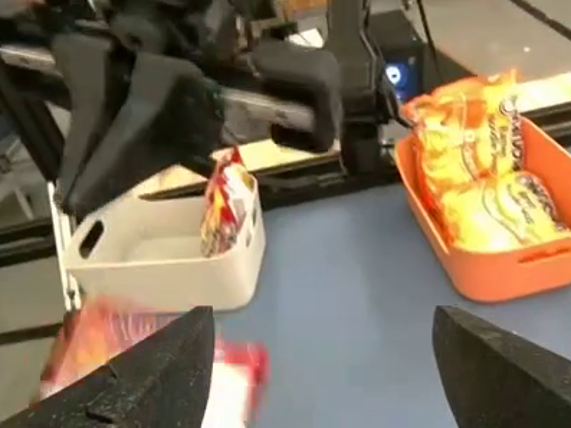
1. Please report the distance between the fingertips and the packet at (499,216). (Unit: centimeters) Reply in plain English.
roughly 37.5 cm
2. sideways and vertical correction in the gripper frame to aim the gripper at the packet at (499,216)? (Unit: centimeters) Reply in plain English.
It's 18.3 cm to the right and 6.8 cm down in the gripper's frame.
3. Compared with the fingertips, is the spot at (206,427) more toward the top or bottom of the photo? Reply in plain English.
The spot at (206,427) is closer to the bottom edge than the fingertips.
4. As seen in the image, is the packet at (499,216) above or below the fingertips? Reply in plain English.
In the image, the packet at (499,216) is above the fingertips.
